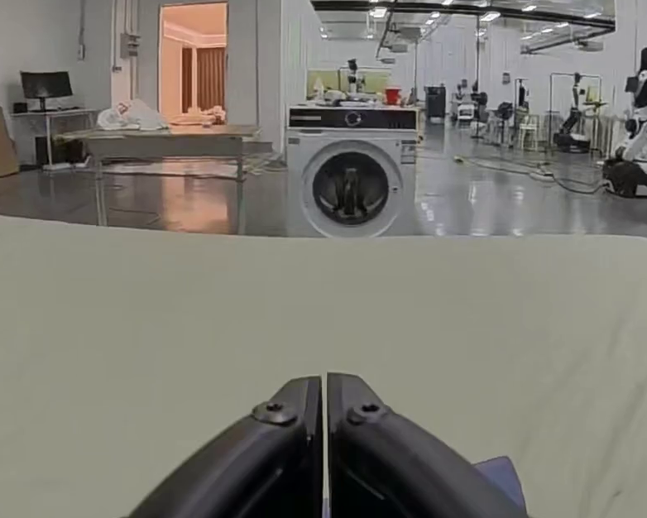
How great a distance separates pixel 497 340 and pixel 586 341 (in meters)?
0.13

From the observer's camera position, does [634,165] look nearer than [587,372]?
No

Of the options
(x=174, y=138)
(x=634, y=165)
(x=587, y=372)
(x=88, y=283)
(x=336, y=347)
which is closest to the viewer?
(x=587, y=372)

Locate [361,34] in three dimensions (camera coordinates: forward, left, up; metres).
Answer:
(7.420, -0.661, 3.842)

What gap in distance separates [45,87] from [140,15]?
2.16 meters

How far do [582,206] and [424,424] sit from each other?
412.0cm

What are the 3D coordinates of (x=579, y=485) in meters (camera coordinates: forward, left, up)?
(0.350, -0.220, -0.209)

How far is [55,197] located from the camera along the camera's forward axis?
4.00m

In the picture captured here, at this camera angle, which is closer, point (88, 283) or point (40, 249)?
point (88, 283)

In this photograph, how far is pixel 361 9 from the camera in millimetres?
7287

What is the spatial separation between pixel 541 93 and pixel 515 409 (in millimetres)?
8331

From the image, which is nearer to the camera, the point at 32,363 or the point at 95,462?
the point at 95,462

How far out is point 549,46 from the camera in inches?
277.98

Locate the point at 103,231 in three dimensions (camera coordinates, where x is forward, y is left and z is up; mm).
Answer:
(1076, 538, 53)

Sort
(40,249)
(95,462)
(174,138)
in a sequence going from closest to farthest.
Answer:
(95,462) < (40,249) < (174,138)

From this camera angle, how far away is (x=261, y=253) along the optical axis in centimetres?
96.0

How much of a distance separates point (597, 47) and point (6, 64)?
9427 millimetres

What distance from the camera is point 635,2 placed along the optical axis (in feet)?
16.74

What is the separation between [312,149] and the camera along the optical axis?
6.753 feet

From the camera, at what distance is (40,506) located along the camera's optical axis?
12.67 inches

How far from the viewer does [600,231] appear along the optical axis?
122.11 inches

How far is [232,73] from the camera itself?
21.695ft

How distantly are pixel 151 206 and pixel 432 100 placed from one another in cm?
539.4
